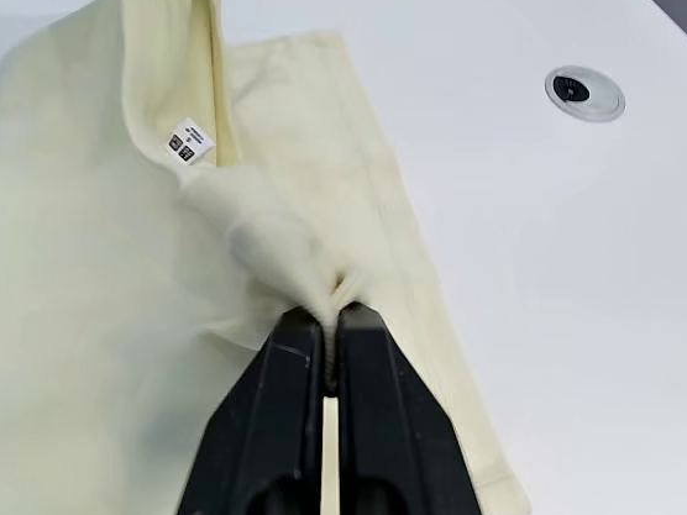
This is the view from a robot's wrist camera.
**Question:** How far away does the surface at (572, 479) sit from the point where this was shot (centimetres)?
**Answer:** About 16.1 cm.

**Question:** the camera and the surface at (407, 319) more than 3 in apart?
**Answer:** Yes

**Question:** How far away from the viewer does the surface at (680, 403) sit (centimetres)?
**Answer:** Maybe 18.2 cm.

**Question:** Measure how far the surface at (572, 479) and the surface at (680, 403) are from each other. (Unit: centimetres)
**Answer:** Roughly 7.3 cm.

